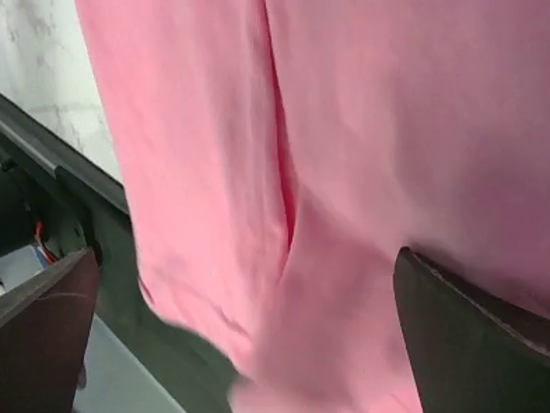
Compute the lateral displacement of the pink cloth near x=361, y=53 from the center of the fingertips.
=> 28 millimetres to the right
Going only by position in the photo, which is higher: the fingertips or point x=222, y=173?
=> point x=222, y=173
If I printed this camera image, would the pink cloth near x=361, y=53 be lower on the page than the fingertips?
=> no
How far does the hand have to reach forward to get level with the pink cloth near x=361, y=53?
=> 28 millimetres
